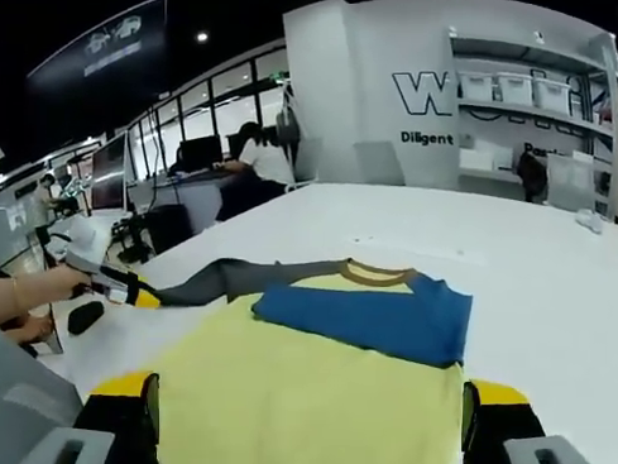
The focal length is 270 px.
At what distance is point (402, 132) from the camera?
2418 mm

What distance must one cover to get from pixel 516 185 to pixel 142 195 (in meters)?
4.671

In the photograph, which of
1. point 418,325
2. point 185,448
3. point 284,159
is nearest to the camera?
point 185,448

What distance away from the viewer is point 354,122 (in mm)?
2373

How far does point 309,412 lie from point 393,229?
50.5 cm

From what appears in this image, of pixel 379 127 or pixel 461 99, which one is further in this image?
pixel 379 127

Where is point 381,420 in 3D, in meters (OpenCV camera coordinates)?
(0.069, 0.172, 0.195)

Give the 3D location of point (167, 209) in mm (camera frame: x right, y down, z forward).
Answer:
(-1395, -253, 2372)

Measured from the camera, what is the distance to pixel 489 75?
1409 millimetres

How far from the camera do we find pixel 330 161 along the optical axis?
206.7 centimetres

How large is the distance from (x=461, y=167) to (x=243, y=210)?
5.903 feet

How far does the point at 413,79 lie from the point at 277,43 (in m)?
1.864

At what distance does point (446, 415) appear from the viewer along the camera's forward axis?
0.182 meters

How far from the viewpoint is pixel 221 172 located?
2341 mm

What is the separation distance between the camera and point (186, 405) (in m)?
0.222

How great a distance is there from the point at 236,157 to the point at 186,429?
7.025 ft

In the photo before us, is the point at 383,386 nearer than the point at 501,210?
Yes

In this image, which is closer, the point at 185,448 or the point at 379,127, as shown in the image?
the point at 185,448

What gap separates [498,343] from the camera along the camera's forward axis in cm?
25.1

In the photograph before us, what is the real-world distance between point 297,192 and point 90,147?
6244mm

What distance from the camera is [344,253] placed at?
0.540 m

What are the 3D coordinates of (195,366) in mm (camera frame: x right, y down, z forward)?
(-142, 164, 279)

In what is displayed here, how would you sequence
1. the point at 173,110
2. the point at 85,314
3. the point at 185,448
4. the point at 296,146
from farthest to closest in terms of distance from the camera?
the point at 173,110, the point at 296,146, the point at 85,314, the point at 185,448
